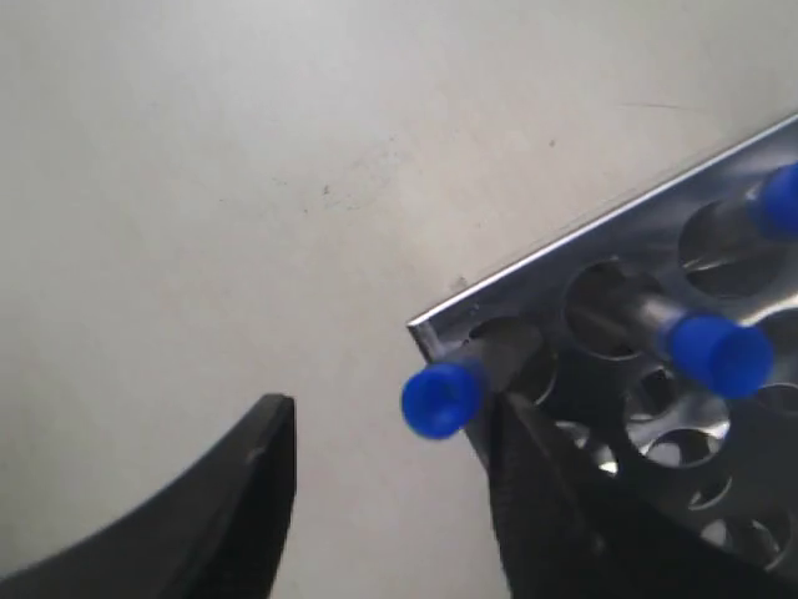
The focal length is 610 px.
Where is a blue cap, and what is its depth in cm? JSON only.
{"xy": [727, 356], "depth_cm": 9.4}
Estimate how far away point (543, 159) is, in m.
0.21
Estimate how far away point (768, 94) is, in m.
0.20
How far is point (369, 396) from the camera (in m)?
0.23
